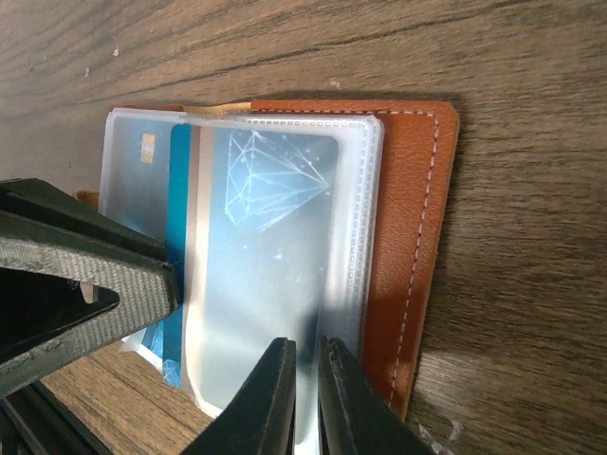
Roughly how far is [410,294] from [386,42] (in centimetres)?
6.2

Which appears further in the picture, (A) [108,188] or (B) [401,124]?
(A) [108,188]

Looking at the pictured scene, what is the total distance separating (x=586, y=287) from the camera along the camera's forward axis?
6.8 cm

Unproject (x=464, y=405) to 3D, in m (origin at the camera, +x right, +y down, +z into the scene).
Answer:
(0.036, 0.040, 0.081)

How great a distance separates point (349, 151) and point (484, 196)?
0.03 metres

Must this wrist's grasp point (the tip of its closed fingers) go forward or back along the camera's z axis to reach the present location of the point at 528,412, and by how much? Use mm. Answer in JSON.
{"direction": "back", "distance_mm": 21}

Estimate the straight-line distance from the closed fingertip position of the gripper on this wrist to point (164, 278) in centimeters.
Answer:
4.8

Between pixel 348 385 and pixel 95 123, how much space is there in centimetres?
19.1

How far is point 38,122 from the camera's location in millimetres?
245

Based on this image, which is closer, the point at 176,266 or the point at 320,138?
the point at 320,138

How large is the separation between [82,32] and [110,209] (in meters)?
0.12

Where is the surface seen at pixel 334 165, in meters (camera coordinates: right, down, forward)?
(0.008, -0.015, 0.088)

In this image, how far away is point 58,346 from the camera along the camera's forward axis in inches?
4.29

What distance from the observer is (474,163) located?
0.08 metres

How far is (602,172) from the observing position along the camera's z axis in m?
0.07

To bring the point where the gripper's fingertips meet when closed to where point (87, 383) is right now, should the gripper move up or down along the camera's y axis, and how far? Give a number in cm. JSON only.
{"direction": "down", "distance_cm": 5.3}

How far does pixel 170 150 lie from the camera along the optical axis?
121mm

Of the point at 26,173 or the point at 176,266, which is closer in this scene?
the point at 176,266

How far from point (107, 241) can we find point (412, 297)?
0.10m

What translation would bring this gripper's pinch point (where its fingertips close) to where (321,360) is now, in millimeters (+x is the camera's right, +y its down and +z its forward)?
(3, -4, -11)

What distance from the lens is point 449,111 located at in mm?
79

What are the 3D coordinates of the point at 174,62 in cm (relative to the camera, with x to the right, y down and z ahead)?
(-5.1, -6.7, 14.8)

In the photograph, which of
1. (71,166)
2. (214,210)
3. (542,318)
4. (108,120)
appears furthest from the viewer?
(71,166)

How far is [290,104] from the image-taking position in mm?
101

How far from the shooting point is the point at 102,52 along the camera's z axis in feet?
0.61

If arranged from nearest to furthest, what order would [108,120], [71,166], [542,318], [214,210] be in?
[542,318]
[214,210]
[108,120]
[71,166]
